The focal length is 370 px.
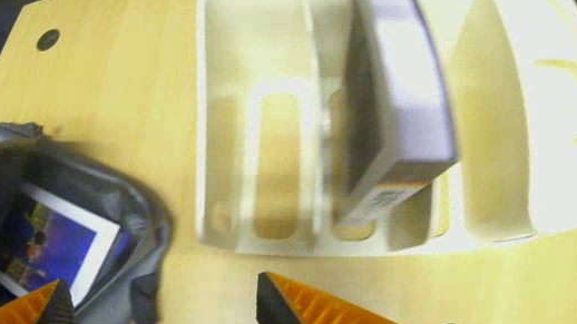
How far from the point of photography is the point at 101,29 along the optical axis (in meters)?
0.508

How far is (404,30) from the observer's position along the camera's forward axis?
0.194 meters

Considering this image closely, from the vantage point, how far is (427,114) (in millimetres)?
176

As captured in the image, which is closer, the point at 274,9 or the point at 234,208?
the point at 274,9

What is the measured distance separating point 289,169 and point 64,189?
0.269m

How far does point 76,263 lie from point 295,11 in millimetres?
377

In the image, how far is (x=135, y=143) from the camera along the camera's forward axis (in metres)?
0.431

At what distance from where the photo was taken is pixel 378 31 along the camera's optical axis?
196 millimetres

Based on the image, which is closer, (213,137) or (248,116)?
(213,137)

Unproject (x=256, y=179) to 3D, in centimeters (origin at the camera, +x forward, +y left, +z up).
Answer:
(39.1, 3.4, -2.2)

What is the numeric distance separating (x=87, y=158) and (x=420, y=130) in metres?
0.409

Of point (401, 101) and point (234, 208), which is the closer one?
point (401, 101)

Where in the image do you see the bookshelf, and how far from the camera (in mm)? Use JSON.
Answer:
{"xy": [260, 39], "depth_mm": 332}

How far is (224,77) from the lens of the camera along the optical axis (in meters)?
0.306

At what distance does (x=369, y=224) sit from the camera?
0.368 m

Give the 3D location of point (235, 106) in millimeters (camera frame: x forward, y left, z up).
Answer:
(346, 51, 62)

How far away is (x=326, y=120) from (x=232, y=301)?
24.3cm

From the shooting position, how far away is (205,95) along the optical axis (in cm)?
25.3
